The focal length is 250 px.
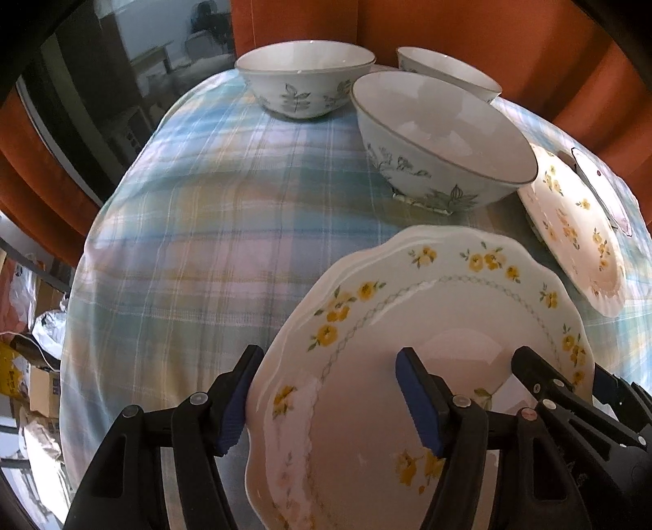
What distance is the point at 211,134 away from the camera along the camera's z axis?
19.7 centimetres

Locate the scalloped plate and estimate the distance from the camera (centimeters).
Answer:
(448, 326), 12.5 centimeters

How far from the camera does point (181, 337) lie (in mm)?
127

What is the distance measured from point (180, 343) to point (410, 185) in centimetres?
15.8

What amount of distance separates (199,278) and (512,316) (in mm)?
195

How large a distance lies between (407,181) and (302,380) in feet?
0.37

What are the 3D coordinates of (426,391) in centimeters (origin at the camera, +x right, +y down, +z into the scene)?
(3.5, 3.8, 8.0)

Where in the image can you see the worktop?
[204,228]

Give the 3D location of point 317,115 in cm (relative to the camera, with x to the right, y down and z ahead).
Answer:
(-1.0, -15.7, 19.4)

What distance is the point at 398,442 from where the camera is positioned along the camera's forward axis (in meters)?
0.10

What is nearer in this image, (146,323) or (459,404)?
(459,404)

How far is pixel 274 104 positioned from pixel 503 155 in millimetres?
183

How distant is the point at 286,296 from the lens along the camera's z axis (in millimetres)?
138

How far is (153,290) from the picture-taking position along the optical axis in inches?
5.38

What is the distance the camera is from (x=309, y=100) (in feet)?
0.52

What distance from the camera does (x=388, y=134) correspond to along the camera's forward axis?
0.314 feet

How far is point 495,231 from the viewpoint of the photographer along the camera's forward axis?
0.16 metres

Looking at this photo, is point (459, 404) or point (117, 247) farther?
point (117, 247)

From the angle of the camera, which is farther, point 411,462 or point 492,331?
point 492,331
